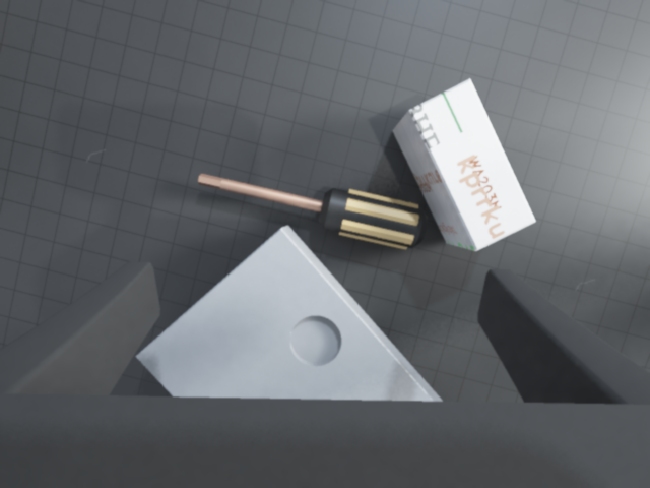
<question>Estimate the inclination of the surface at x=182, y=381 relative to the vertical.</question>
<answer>~90°.</answer>
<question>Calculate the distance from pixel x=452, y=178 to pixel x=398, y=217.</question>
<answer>~2.8 cm.</answer>
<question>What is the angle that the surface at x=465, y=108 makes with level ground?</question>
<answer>~0°.</answer>
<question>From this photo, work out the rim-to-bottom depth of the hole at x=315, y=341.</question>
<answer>~0.4 cm.</answer>
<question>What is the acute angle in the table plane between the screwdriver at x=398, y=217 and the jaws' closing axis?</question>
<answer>~11°.</answer>
